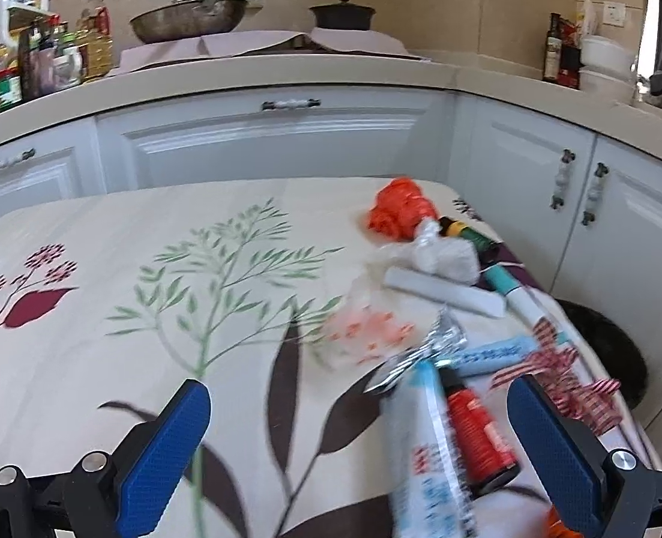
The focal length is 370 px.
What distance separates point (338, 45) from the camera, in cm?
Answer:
Somewhere near 68.6cm.
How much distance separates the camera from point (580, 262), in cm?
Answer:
About 56.9cm from the camera.
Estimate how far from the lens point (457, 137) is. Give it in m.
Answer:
Roughly 0.831m from the viewpoint.
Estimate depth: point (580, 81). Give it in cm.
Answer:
Approximately 78.0cm.
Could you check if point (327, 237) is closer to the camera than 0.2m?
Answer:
nope
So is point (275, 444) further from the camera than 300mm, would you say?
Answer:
nope
